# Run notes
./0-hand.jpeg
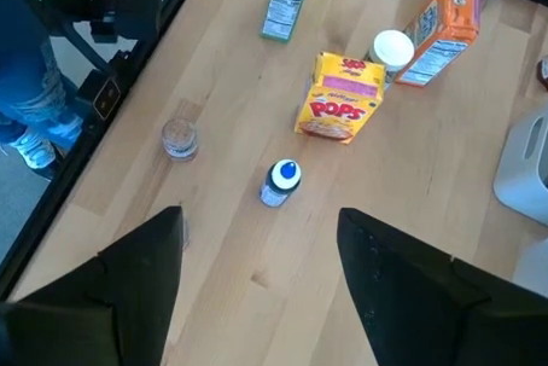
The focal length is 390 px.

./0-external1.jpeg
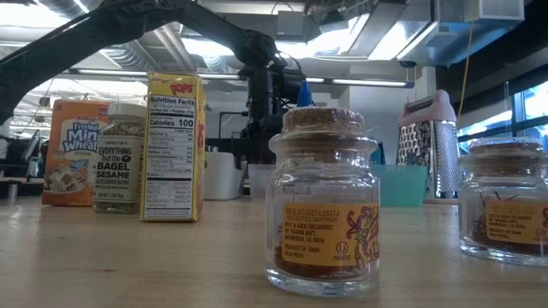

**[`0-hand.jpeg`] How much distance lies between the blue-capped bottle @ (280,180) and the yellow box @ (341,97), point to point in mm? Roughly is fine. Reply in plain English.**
The direct distance between the blue-capped bottle @ (280,180) and the yellow box @ (341,97) works out to 108 millimeters.

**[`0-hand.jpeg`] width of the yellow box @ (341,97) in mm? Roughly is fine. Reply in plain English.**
Width-wise, the yellow box @ (341,97) comes in at 73 millimeters.

